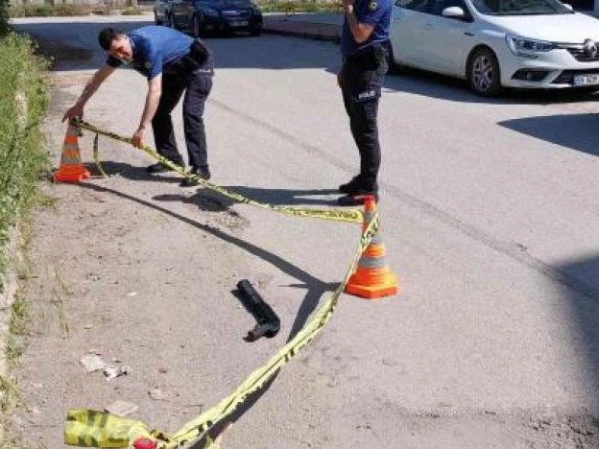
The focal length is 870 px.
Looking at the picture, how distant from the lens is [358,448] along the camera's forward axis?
351cm

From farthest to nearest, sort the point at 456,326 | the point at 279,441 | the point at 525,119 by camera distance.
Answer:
the point at 525,119 > the point at 456,326 > the point at 279,441

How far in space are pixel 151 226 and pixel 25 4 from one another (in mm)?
37964

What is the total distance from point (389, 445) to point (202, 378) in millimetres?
1017

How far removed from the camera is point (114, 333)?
4.59 metres

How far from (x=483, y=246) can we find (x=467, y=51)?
22.0ft

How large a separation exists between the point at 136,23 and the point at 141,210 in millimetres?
28172

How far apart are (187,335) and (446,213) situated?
2681 mm

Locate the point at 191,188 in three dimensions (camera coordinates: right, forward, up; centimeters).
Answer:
(-91, 732, 30)

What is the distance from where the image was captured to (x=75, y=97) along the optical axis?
1298 centimetres

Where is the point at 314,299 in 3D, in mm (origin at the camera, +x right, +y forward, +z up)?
(85, 4971, -430)

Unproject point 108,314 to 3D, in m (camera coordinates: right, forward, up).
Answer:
(-1.05, 4.82, -0.49)

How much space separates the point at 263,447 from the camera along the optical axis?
3525mm

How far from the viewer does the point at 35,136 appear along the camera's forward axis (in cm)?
805

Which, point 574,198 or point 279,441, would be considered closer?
point 279,441

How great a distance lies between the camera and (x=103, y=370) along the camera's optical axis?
165 inches

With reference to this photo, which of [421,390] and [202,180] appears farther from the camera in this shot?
[202,180]

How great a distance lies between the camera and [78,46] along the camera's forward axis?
21.7 meters

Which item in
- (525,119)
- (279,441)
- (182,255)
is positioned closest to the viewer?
(279,441)

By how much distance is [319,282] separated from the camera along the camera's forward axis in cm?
523

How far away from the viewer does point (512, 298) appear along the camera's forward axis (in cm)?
492

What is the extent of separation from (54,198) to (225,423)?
3.84 meters

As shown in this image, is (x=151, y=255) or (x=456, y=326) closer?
(x=456, y=326)
